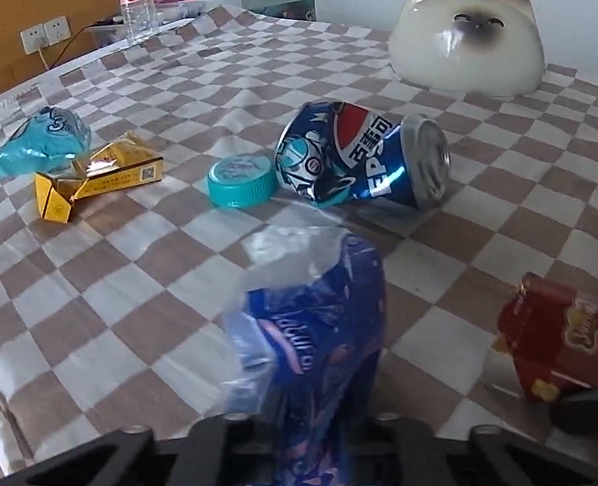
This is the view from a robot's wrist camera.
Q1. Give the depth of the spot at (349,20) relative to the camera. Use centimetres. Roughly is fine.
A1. About 134 centimetres from the camera.

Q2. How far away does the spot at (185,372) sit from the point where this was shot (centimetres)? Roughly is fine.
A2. I'd estimate 20 centimetres.

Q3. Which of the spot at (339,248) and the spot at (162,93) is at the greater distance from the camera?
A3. The spot at (162,93).

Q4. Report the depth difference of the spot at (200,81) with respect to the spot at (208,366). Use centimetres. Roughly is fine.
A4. It's 35 centimetres farther away.

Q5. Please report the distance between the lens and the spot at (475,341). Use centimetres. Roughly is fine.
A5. 19 centimetres.

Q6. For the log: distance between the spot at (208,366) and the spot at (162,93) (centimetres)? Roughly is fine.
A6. 42 centimetres

